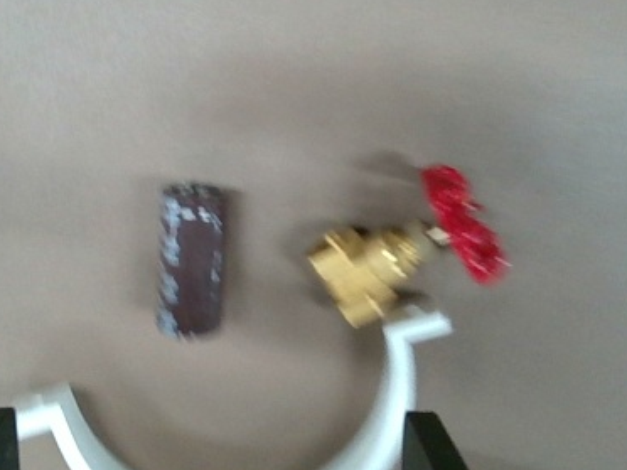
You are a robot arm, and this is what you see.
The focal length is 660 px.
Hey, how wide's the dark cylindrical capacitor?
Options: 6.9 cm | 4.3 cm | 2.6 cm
2.6 cm
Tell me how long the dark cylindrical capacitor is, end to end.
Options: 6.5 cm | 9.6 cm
6.5 cm
